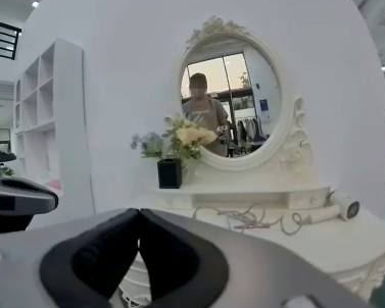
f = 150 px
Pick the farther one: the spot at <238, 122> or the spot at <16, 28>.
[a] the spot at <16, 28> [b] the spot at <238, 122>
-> a
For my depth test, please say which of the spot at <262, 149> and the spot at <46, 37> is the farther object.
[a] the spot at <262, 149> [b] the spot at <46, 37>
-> b
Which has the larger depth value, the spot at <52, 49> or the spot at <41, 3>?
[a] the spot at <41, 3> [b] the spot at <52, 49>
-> a
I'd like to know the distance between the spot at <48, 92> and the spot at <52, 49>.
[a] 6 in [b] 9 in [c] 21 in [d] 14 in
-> d
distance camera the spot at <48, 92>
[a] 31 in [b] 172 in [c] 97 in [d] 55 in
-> a
